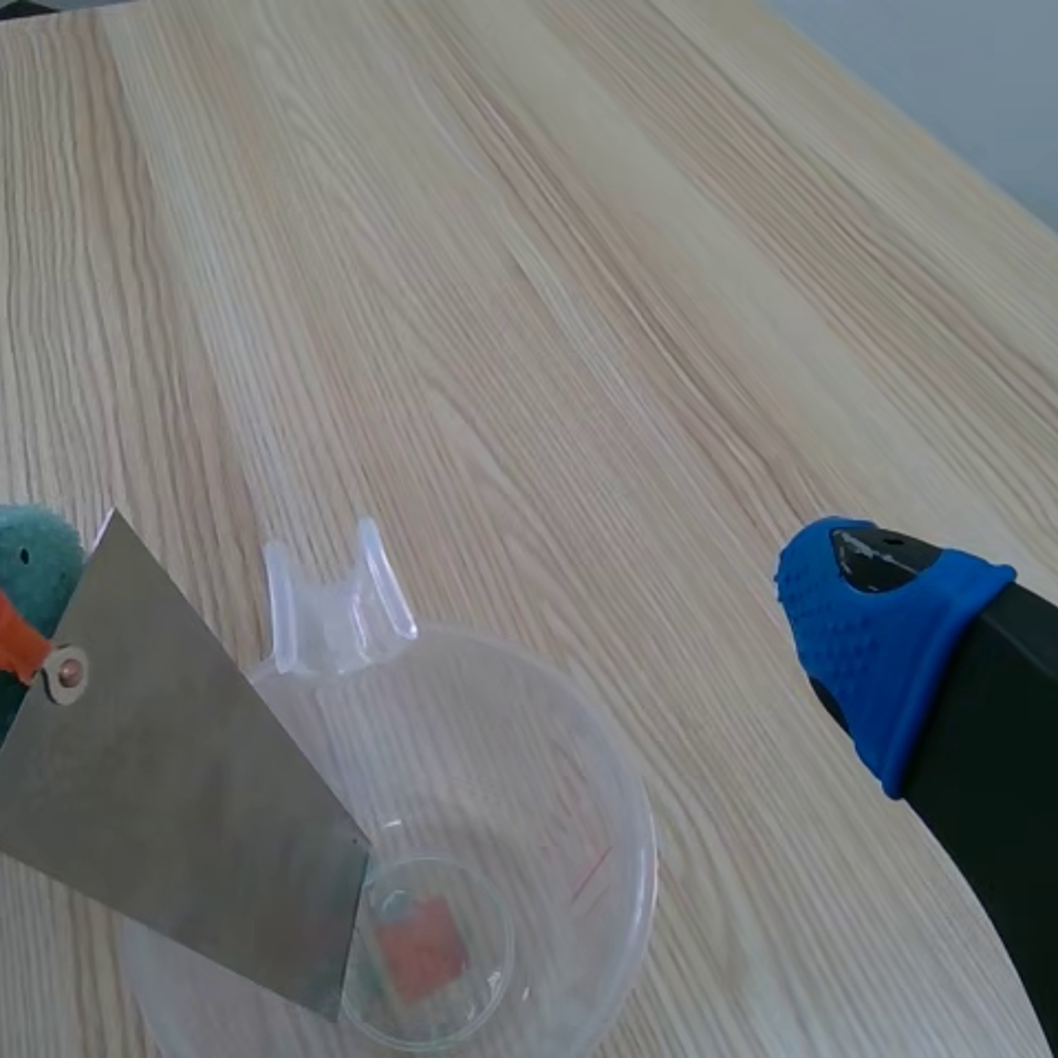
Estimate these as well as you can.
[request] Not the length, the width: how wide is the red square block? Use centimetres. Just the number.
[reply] 2.0
